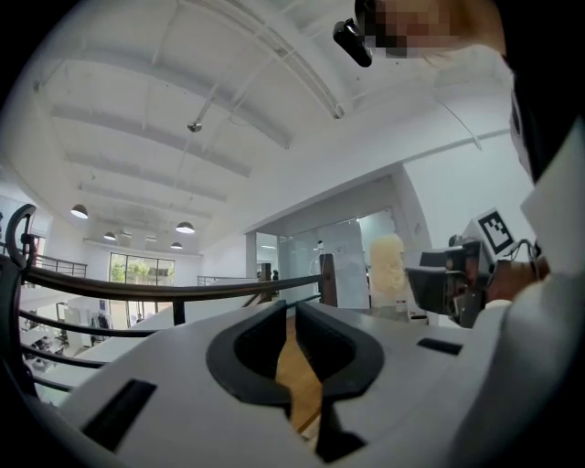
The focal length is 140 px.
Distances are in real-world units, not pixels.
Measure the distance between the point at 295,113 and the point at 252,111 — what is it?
81.0cm

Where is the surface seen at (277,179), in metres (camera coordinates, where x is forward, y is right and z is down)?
(2.879, -0.294, -1.183)

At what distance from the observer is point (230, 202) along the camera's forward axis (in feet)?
14.788

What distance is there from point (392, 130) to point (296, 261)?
14.976ft

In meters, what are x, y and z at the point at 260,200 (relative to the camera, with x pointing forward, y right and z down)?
(3.195, -0.712, -0.793)

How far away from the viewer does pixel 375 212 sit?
3.404 metres

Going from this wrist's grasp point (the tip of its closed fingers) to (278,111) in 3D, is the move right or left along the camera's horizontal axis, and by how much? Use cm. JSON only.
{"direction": "left", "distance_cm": 24.4}

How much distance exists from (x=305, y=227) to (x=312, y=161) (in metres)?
2.789

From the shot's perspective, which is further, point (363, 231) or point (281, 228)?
point (281, 228)

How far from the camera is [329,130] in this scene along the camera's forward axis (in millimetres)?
2116

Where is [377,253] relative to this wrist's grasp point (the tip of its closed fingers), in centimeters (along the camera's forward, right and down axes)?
(7.2, 11.9, -2.4)

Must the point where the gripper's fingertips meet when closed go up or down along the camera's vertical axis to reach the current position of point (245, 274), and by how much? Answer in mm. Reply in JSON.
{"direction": "down", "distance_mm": 1091}

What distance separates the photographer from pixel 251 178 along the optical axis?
3718 mm

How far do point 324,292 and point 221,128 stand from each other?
3.562 m

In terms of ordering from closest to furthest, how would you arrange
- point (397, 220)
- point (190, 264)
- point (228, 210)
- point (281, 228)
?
point (397, 220)
point (228, 210)
point (281, 228)
point (190, 264)

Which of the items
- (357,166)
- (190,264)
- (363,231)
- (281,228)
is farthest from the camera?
(190,264)

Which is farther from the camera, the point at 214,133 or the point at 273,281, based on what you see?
the point at 214,133

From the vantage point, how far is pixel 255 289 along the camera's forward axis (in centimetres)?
91.7

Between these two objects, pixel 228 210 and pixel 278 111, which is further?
pixel 228 210

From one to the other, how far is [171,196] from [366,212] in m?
6.401

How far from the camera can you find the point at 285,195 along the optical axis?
2616 mm

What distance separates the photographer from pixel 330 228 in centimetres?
433.8

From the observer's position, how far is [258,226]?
131.75 inches

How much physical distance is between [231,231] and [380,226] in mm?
4327

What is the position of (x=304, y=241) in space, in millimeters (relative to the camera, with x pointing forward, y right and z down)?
(4927, 499, 284)

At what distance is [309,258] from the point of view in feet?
15.341

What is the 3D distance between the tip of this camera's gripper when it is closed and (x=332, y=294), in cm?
191.9
